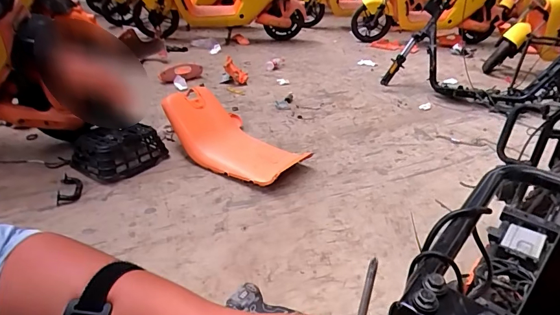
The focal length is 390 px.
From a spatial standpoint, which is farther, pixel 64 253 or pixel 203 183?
pixel 203 183

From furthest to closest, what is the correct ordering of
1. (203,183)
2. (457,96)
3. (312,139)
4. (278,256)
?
(457,96), (312,139), (203,183), (278,256)

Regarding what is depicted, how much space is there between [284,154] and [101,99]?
801mm

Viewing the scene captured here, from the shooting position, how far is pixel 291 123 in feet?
6.931

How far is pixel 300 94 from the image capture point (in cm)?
248.5

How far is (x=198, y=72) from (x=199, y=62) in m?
0.321

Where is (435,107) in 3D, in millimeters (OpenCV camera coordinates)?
(1019, -330, 2538)

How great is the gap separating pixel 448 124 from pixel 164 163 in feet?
5.366

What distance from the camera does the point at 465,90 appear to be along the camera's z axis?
8.460 feet

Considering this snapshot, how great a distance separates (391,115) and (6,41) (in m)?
1.920

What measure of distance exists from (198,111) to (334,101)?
1037 mm

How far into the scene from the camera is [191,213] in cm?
137.2

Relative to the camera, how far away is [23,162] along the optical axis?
156.2cm

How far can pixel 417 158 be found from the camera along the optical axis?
190.7 cm

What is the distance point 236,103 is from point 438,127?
46.33 inches

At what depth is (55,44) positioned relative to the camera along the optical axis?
142.8 centimetres

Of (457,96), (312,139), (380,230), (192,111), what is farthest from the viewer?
(457,96)

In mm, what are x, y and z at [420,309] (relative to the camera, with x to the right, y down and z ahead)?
(90, 98, 248)

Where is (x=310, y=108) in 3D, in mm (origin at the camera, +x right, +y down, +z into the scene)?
(181, -294, 2322)

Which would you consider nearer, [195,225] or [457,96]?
[195,225]

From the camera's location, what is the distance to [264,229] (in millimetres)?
1314

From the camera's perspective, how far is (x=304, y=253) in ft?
4.056
